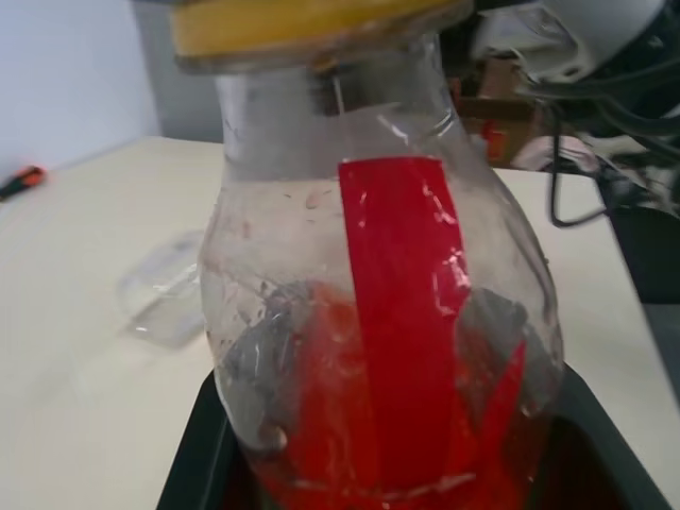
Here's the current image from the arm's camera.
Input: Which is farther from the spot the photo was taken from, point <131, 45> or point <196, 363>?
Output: point <131, 45>
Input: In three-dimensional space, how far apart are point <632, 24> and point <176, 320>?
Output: 13.6 inches
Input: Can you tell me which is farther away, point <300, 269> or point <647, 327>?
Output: point <647, 327>
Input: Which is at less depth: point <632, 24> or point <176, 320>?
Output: point <632, 24>
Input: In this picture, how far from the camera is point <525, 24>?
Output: 7.7 inches
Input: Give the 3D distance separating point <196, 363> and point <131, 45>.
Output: 30.9 inches
